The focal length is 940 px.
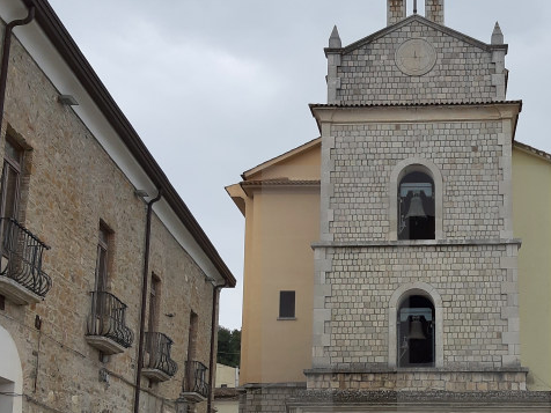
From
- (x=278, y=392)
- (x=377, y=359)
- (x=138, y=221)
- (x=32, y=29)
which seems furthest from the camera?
(x=278, y=392)

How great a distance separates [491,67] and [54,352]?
14.9m

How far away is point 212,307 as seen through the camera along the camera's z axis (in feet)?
87.9

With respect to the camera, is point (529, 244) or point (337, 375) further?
point (529, 244)

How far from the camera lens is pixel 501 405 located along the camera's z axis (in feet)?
55.9

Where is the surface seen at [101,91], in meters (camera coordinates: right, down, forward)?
(-2.80, -1.85, 16.22)

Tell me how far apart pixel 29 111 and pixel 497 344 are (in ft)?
43.5

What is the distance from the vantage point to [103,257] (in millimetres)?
17721

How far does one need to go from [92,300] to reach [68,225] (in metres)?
1.65

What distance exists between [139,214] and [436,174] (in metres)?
8.47

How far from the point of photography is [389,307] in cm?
2356

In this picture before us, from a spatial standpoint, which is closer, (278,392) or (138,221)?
(138,221)

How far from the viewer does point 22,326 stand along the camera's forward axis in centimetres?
1347

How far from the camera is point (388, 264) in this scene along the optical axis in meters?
24.0

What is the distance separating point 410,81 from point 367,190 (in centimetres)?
318

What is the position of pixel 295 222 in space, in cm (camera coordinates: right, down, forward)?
(69, 54, 3137)

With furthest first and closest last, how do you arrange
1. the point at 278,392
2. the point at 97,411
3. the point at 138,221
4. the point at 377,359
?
1. the point at 278,392
2. the point at 377,359
3. the point at 138,221
4. the point at 97,411

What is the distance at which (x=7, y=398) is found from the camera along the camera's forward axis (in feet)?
42.9

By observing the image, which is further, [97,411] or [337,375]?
[337,375]

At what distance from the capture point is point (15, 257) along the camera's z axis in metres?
12.8

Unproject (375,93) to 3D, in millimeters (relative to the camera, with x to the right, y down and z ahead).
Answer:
(2688, -3018, 25379)

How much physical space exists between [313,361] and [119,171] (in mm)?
7687

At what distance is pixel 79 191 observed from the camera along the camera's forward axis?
53.0 feet
